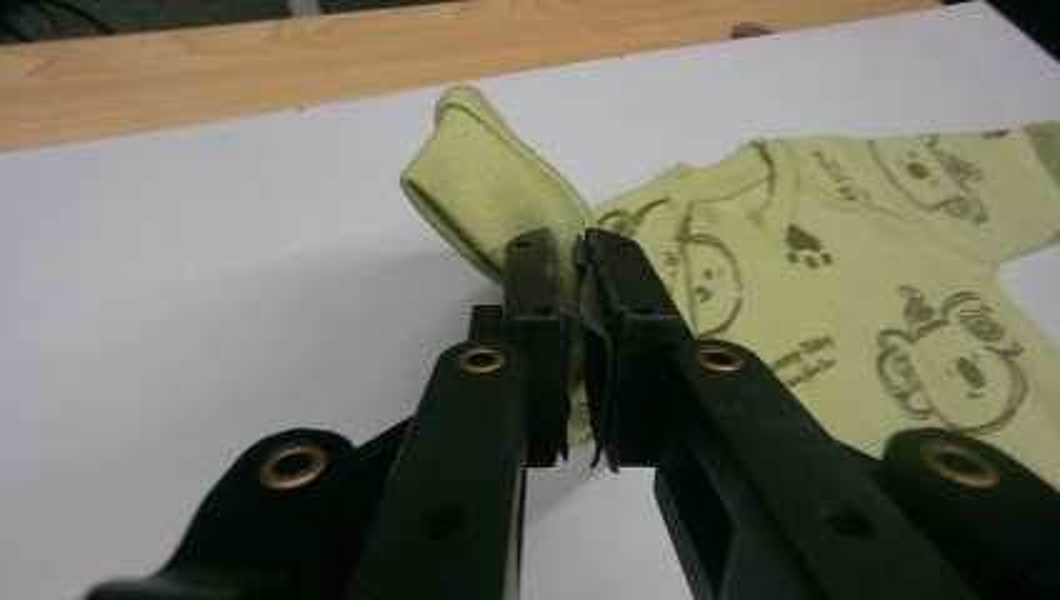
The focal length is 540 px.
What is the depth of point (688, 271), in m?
0.26
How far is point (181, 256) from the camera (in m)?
0.23
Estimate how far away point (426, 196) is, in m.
0.13
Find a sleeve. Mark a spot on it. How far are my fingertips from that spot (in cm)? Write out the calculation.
Where the fingertips would meet: at (578, 309), depth ≈ 11.2 cm
Sleeve: at (501, 198), depth ≈ 13.7 cm
Forward = object depth - fingertip depth = 13.7 - 11.2 = 2.5 cm
Right of the fingertips ≈ -1.7 cm
Down from the fingertips ≈ -2.7 cm
Distance = √(forward² + right² + down²) = √(2.5² + (-1.7)² + (-2.7)²) = 4.1 cm
